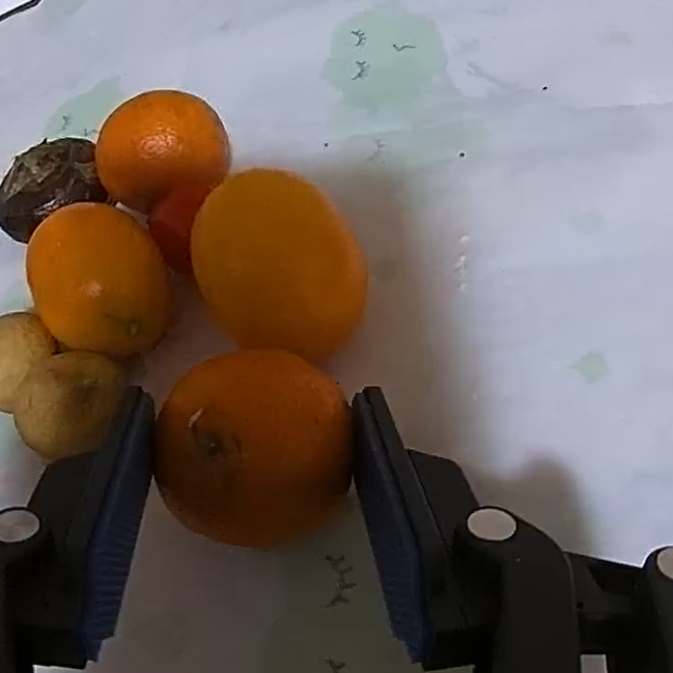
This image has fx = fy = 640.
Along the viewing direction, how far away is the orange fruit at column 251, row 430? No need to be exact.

Roughly 4 inches

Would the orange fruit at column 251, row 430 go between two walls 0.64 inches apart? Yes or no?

No

